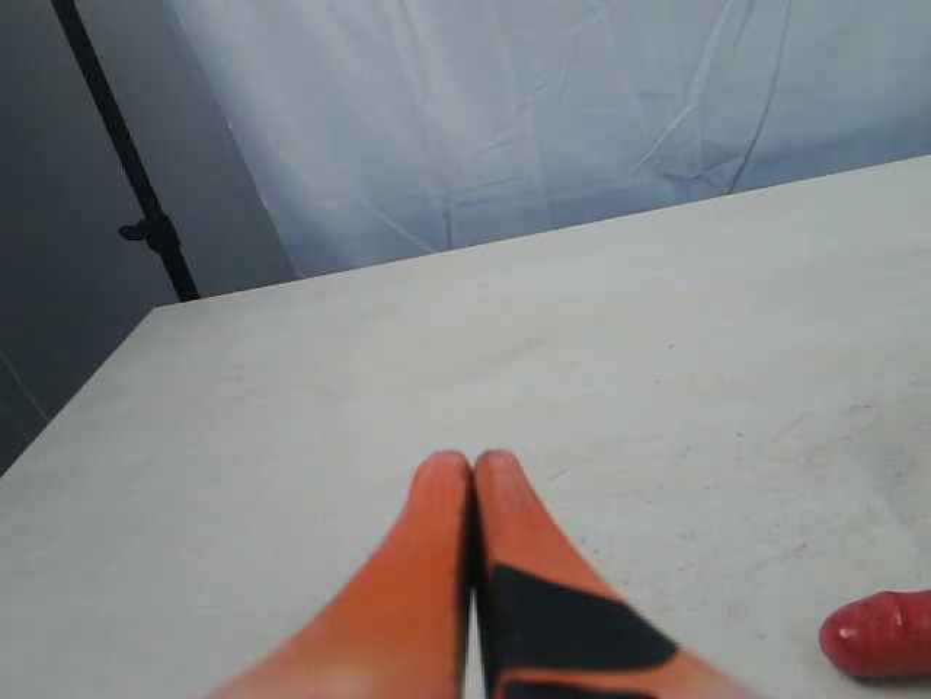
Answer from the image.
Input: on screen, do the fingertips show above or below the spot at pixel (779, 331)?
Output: Below
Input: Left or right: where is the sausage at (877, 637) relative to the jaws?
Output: Right
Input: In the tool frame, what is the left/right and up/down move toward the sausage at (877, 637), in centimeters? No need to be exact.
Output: Right 14cm, then down 12cm
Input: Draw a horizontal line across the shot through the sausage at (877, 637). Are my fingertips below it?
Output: No
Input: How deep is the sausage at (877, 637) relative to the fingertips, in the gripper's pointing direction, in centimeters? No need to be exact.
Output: Roughly 10cm
